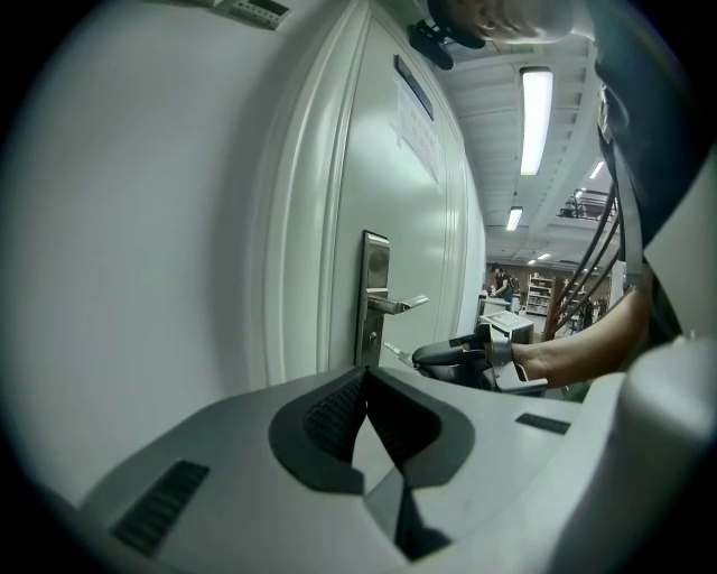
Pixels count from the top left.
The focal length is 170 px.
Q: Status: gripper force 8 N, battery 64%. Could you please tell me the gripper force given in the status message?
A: The gripper force is 8 N.
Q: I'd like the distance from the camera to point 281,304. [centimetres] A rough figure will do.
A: 16 centimeters
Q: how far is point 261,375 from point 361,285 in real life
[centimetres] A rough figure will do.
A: 20 centimeters
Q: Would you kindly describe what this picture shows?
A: A wide-angle view over a gripper's dark fingertips shows a pale closed door with a metal lever handle, with a person's arm on the right and a workshop-like room with ceiling lights in the background.
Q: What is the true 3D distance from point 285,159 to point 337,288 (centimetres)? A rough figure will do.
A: 18 centimeters
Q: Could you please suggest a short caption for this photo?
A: Gripper facing a closed door
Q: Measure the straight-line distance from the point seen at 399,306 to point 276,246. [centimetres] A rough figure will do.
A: 21 centimeters
